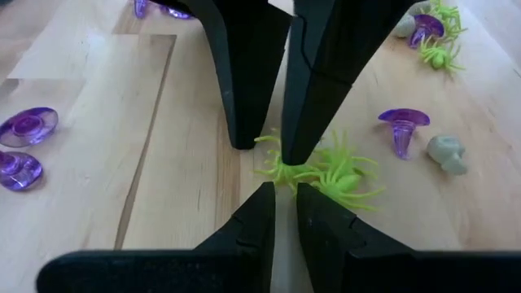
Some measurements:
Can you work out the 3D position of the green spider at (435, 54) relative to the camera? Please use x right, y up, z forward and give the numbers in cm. (10.9, 6.0, 16.6)
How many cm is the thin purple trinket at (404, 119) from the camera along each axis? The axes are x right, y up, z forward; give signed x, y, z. (7.0, 1.5, 12.9)
